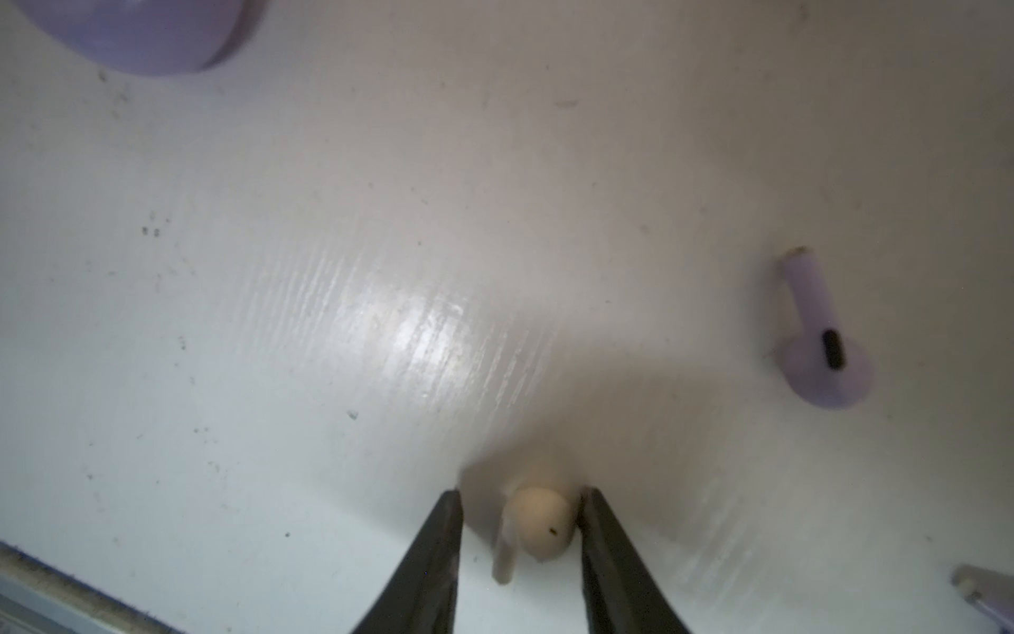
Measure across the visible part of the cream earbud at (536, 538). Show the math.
Physical span ≈ 1.8 cm
Opposite edges: (498, 531), (568, 545)
Apparent span = sqrt((568 - 498)^2 + (545 - 531)^2) = 71 px
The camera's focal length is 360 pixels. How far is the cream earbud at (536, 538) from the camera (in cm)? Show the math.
Distance from the camera = focal length * physical span / apparent span = 360 * 1.8 / 71 = 9.1 cm
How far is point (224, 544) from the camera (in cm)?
10.9
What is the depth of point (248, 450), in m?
0.101
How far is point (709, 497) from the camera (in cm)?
9.4
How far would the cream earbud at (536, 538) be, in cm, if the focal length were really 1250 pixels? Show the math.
Distance from the camera = focal length * physical span / apparent span = 1250 * 1.8 / 71 = 31.7 cm
